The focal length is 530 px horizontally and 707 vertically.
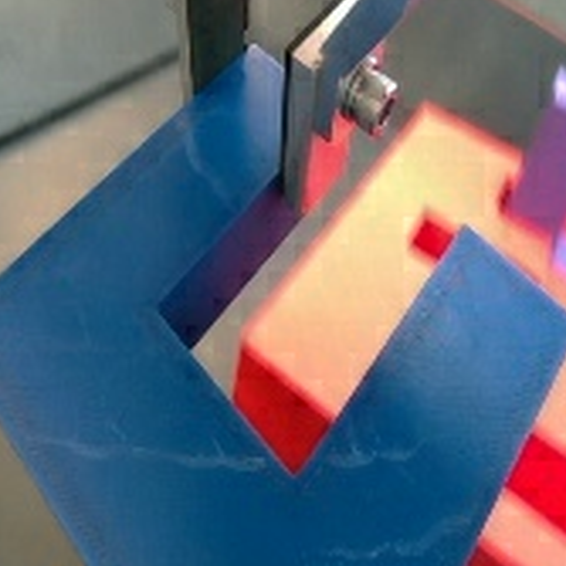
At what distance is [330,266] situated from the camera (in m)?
0.24

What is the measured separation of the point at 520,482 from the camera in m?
0.24

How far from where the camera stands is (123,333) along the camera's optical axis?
11.7 cm

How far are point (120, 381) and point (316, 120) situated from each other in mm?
63

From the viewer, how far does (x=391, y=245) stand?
26.4 cm

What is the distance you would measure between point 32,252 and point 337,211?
0.871ft

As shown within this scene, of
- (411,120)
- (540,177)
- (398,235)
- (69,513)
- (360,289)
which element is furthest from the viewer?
(411,120)

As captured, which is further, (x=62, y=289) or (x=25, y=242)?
(x=25, y=242)

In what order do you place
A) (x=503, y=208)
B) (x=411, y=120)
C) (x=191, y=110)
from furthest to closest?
(x=411, y=120)
(x=503, y=208)
(x=191, y=110)

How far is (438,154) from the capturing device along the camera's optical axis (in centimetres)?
33.5

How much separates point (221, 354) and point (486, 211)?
15.9 cm

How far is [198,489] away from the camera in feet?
0.35

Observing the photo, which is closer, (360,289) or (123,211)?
(123,211)

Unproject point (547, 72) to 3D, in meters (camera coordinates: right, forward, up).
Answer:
(0.195, 0.404, 0.118)

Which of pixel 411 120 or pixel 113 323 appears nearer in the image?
pixel 113 323

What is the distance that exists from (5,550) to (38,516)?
0.01 m

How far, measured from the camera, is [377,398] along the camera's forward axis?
11.8 cm

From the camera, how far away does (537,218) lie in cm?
30.0

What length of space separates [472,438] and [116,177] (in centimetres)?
9.7

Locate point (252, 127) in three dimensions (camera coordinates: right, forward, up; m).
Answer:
(-0.009, 0.146, 0.033)

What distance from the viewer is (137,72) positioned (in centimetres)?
42.4

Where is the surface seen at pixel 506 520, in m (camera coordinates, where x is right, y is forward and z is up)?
(0.073, 0.185, -0.058)

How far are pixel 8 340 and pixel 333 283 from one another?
0.491 ft
